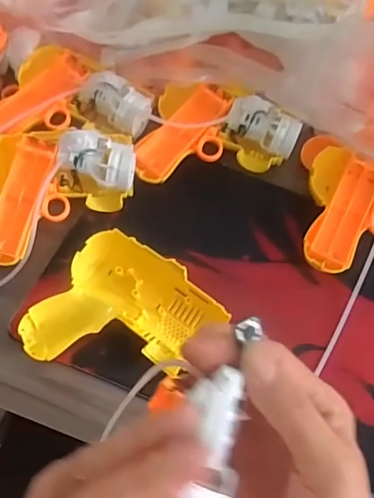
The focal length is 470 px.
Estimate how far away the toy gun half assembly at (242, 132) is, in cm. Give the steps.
Edges: (135, 144), (302, 127)
True size: about 15.7 cm
Apparent size = sqrt((302 - 135)^2 + (144 - 127)^2) = 168 px
Distance from the camera = focal length * true size / apparent size = 470 * 15.7 / 168 = 43.9 cm
